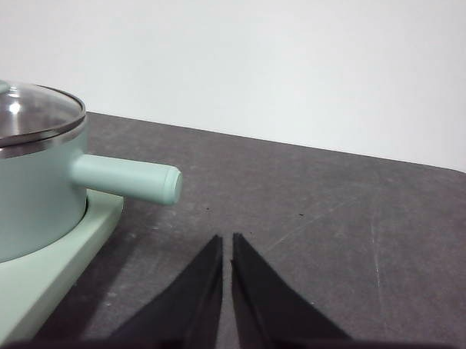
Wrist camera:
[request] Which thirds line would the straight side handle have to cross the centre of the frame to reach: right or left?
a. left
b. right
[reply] b
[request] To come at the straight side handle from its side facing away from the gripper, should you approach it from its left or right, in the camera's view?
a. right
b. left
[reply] b
